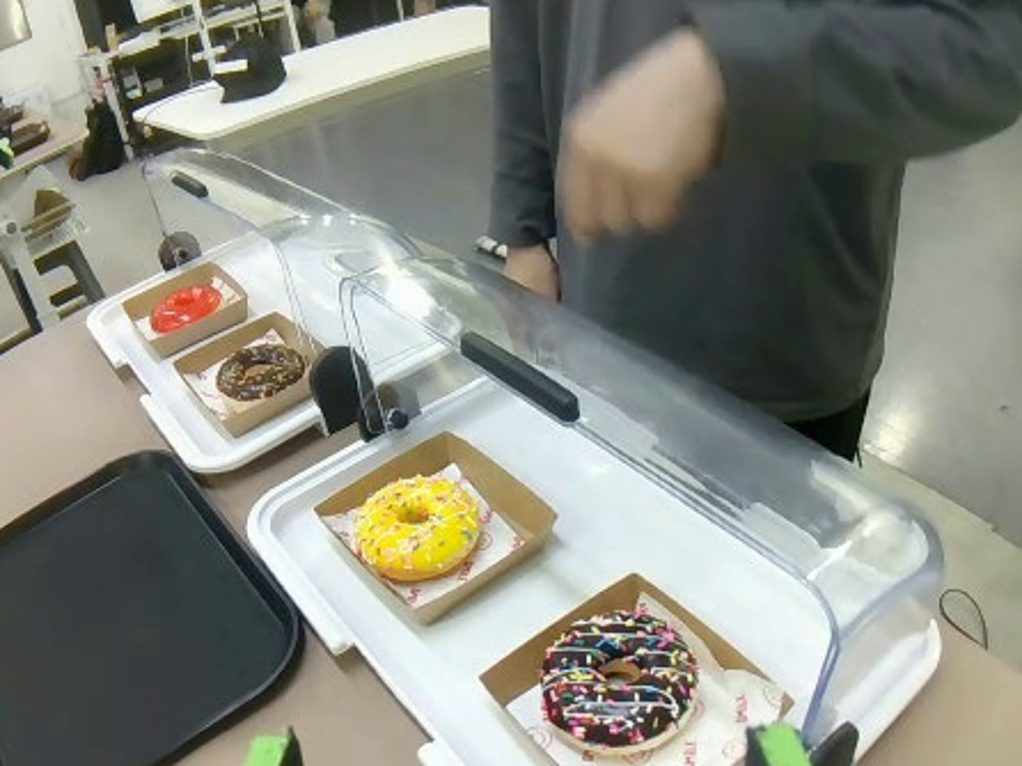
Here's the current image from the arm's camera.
Q: Planning a pinch grasp: is the yellow donut narrower than the 4 cm finger gap? (Y/N)
A: N
Q: Let me know the depth of the yellow donut. Use centimetres. No need to be exact.
A: 60 cm
